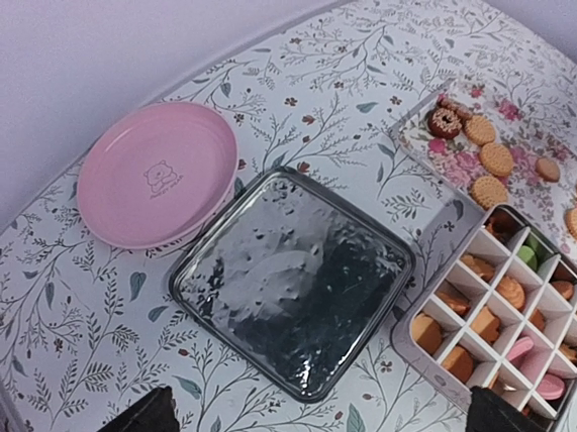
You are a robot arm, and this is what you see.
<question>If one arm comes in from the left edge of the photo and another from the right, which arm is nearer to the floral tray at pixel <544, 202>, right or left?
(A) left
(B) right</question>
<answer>(B) right</answer>
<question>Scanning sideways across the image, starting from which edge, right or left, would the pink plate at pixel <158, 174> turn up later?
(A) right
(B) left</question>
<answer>(A) right</answer>
